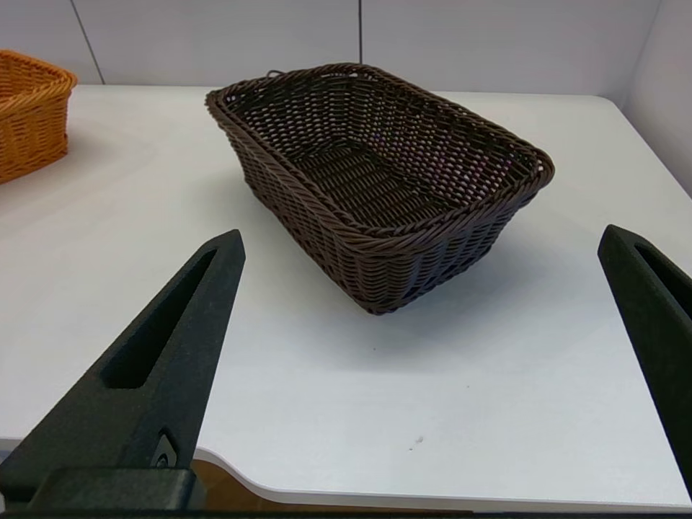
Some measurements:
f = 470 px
(1) Determine whether pixel 328,114 is located at a distance greater than 70 centimeters from the camera. Yes or no?
Solution: No
(2) Less than 14 centimeters from the camera: is that where pixel 308,336 is? Yes or no?
Solution: No
(3) Of the two, pixel 128,32 and pixel 520,465, which one is farther back?
Solution: Pixel 128,32
